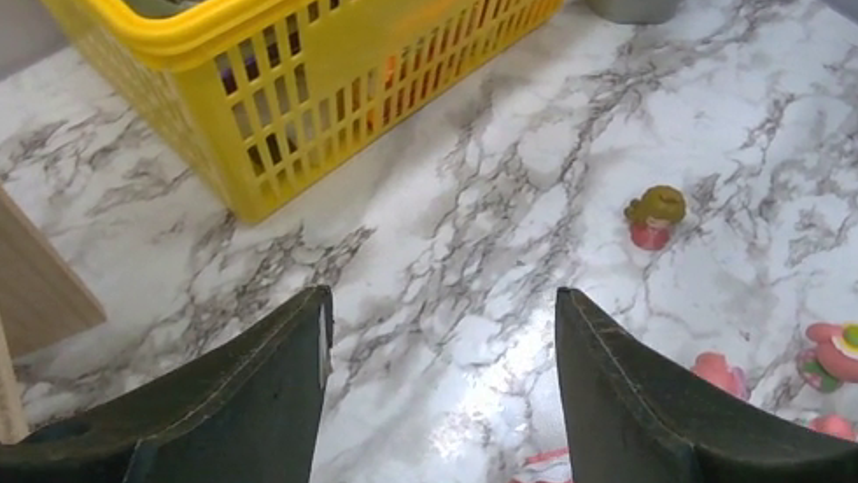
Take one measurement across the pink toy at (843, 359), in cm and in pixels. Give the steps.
Real span ≈ 4.3 cm
Edges: (843, 324), (843, 384)
Apparent span = 384 - 324 = 60 px
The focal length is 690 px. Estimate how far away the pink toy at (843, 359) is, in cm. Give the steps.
Depth = focal length · real span / apparent span = 690 · 4.3 / 60 = 49.5 cm
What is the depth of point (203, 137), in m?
0.41
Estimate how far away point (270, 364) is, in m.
0.11
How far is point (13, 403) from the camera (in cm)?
25.0
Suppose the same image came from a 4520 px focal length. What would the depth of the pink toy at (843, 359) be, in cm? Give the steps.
Depth = focal length · real span / apparent span = 4520 · 4.3 / 60 = 323.9 cm
